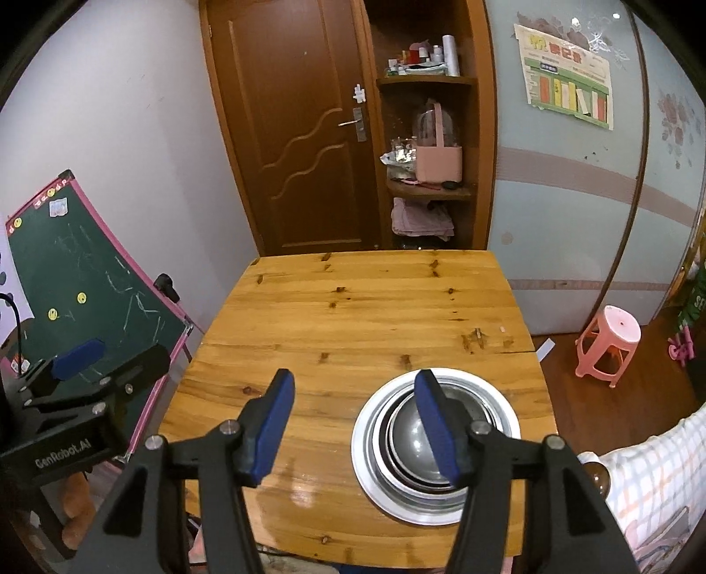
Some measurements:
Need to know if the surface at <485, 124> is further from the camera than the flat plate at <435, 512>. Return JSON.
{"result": true}

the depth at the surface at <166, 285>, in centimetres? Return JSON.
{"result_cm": 68.6}

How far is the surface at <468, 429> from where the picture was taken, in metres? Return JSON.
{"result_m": 0.080}

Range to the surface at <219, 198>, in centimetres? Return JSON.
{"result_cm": 131.1}

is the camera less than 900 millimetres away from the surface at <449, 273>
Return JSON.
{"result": true}

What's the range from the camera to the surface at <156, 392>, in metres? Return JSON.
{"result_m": 0.586}

